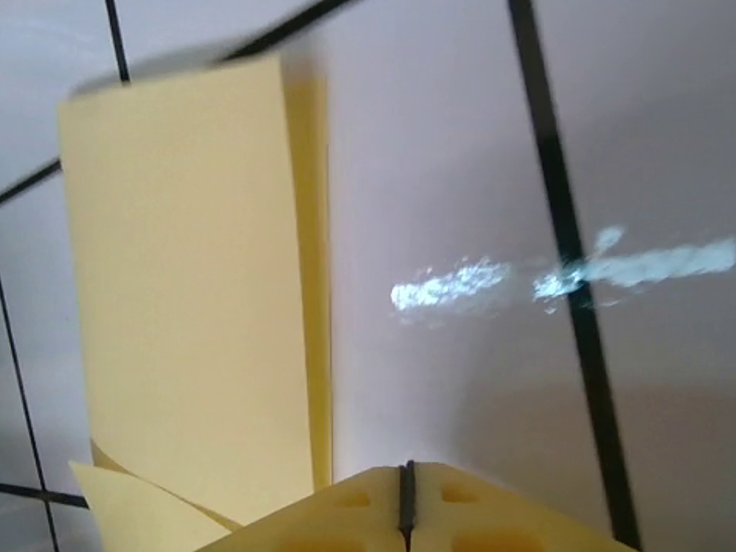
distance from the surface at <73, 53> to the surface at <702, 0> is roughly 5.9 inches
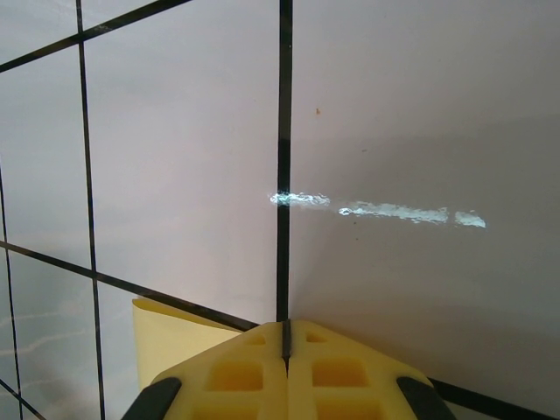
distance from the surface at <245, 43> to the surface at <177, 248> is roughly 2.7 inches
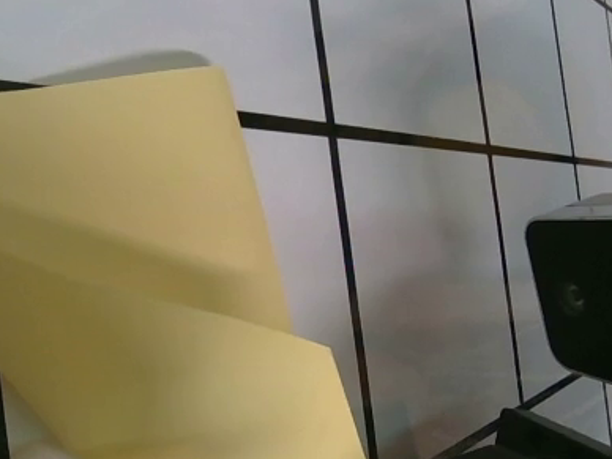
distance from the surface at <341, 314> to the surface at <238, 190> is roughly 1.8 inches
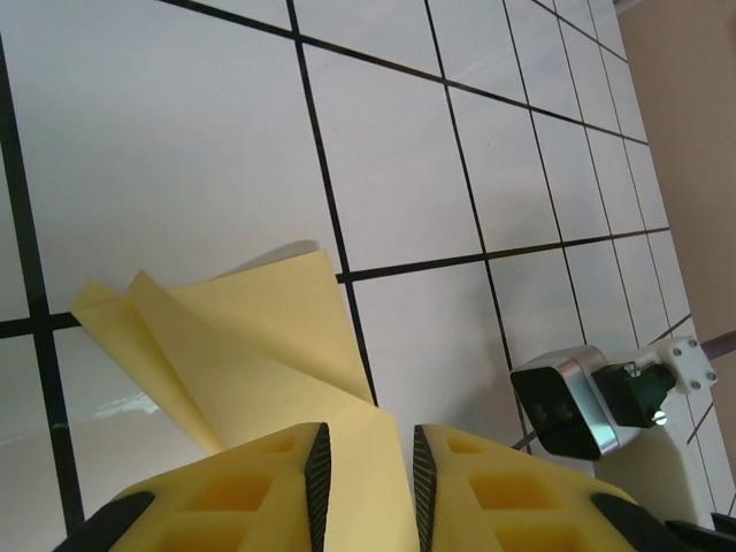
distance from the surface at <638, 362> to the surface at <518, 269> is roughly 4.0 inches
